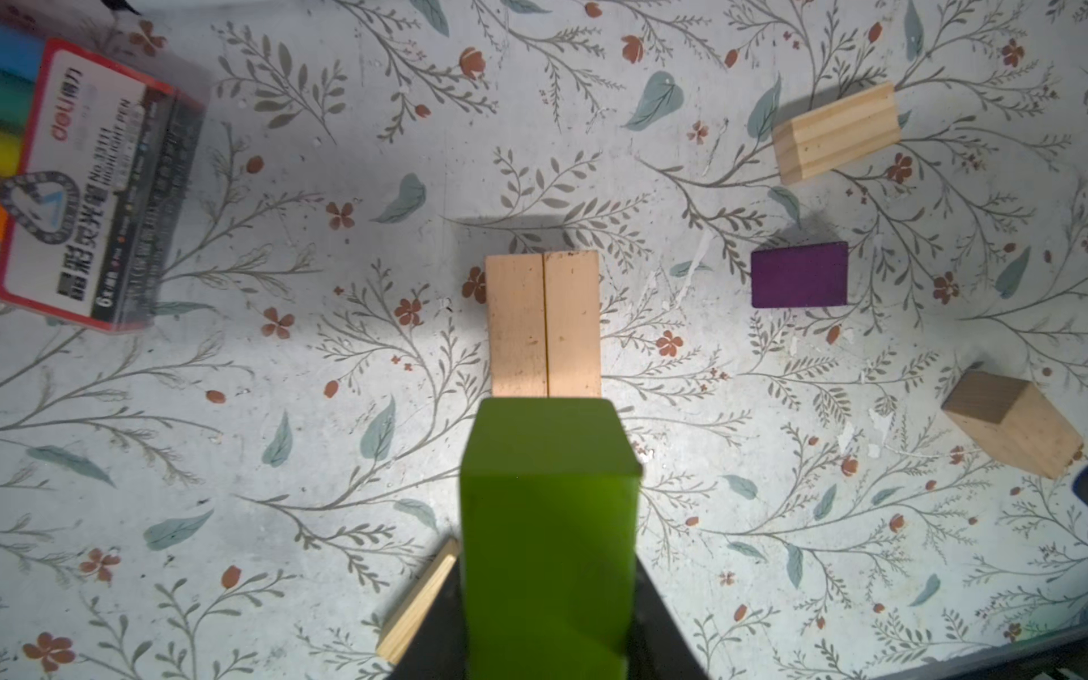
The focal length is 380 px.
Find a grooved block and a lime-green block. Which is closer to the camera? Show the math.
Grooved block: at (848, 128), depth ≈ 19.3 cm
Lime-green block: at (549, 466), depth ≈ 6.2 cm
Depths: 6.2 < 19.3
Closer: lime-green block
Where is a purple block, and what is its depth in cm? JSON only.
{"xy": [799, 277], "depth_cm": 19.7}
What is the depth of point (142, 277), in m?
0.157
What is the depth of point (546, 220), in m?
0.189
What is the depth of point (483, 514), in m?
0.061
